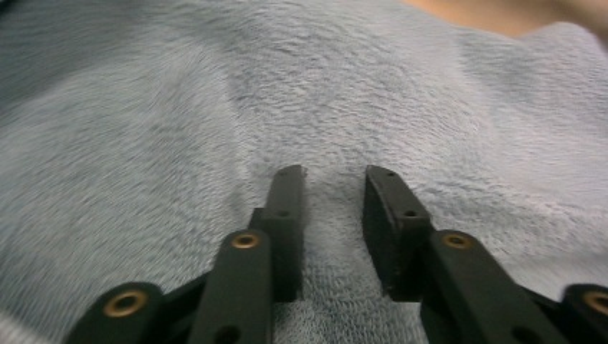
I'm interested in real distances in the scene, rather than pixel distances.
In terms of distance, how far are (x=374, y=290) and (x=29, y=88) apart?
0.134m

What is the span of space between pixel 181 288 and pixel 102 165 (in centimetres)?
5.8

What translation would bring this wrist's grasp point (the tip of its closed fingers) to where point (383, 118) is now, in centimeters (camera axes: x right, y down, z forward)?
(2.3, -3.0, 1.6)

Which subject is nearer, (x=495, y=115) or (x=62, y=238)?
(x=62, y=238)

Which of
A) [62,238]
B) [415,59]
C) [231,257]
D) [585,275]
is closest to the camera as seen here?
[231,257]

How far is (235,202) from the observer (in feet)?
0.333

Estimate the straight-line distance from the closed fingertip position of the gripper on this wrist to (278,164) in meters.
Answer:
0.022

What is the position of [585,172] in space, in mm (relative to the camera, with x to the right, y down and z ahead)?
(133, 0, 146)

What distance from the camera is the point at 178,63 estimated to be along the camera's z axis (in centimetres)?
13.0

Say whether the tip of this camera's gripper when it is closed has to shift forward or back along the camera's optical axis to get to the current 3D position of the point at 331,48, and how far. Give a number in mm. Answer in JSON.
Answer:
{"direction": "forward", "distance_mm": 29}

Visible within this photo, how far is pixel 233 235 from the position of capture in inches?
2.85

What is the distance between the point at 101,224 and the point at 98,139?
1.17 inches

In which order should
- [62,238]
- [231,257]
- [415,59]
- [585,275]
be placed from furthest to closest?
[415,59]
[585,275]
[62,238]
[231,257]

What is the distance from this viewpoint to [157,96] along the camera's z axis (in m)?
0.119

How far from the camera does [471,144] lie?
0.440ft

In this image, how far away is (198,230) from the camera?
0.309 ft

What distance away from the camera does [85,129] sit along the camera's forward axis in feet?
0.342

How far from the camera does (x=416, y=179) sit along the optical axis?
0.387 ft

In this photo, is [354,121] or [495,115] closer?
[354,121]

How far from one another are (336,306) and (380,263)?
0.020 m

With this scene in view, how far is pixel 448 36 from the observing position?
0.170 m

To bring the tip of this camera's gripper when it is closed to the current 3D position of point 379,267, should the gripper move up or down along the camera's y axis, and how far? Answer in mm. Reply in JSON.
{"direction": "down", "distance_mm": 19}

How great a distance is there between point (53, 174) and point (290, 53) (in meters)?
0.099

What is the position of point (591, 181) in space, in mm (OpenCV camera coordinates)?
(133, 4, 143)

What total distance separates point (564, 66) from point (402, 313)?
0.162m

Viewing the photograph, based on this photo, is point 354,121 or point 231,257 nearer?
point 231,257

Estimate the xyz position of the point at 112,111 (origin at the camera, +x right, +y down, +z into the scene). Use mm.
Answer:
(-69, -22, 111)
